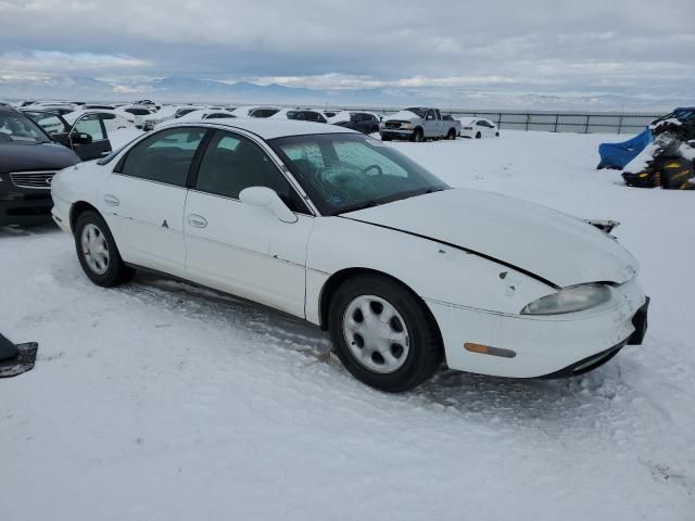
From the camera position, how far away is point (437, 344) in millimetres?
2883

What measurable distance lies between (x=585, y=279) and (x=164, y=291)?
3.31m

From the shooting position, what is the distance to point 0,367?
328 centimetres

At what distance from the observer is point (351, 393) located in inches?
122

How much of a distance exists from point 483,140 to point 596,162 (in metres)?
10.5

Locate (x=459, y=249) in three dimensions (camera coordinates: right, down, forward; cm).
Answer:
(58, -6, 286)

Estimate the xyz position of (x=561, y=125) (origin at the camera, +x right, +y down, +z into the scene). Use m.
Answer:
(14.38, -9.07, 36.84)

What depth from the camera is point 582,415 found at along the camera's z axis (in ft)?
9.73

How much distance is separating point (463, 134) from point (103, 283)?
25.0m

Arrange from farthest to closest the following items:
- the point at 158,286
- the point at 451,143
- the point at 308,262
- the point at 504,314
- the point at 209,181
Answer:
1. the point at 451,143
2. the point at 158,286
3. the point at 209,181
4. the point at 308,262
5. the point at 504,314

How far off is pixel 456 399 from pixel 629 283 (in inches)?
46.2

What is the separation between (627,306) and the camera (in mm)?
2910

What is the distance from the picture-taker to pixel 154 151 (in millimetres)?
4324

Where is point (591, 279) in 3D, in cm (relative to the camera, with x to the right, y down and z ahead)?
(126, 10, 283)

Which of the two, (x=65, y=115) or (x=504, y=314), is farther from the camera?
(x=65, y=115)

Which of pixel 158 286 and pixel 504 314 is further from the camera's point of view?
pixel 158 286

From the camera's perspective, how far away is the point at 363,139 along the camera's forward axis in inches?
171

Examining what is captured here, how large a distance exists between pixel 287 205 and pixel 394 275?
900 millimetres

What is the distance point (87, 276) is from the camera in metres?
4.91

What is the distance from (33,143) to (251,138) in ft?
15.9

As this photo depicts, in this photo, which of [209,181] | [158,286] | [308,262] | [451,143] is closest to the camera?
[308,262]

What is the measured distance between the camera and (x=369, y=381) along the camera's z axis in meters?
3.13

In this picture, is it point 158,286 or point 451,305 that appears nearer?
point 451,305
